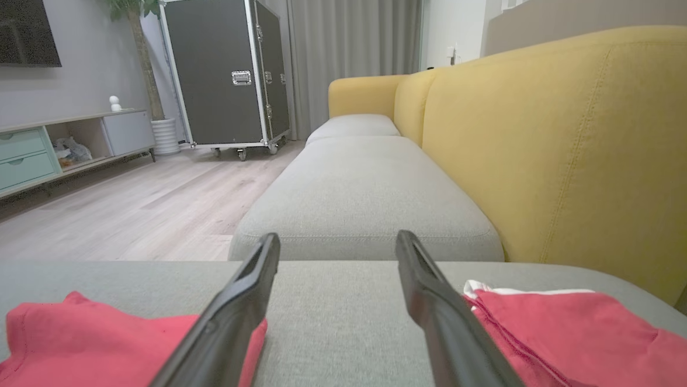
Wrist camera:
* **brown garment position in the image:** can't see any brown garment
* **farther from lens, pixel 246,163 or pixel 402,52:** pixel 402,52
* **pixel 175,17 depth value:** 228 centimeters
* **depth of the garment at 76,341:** 20 centimeters
